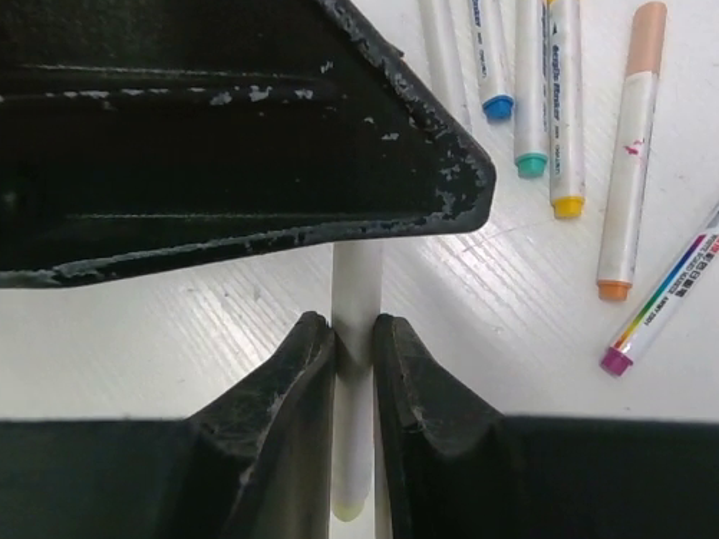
The actual distance between point (x=369, y=268) and point (x=428, y=116) is close to 6 centimeters.
The Euclidean distance from point (x=220, y=251) to point (x=550, y=69) measures 19 centimeters.
Point (x=369, y=268) sits 14 centimeters from the camera.
Point (x=428, y=116) lies at roughly 9 centimeters from the camera.
From where the picture was taken, point (x=220, y=251) is about 9 centimeters away.
Point (x=336, y=369) appears at a camera distance of 14 centimeters.
Out of point (x=131, y=66) and point (x=193, y=393), closest to the camera is point (x=131, y=66).
In this image, the depth of point (x=550, y=69) is roughly 23 centimeters.
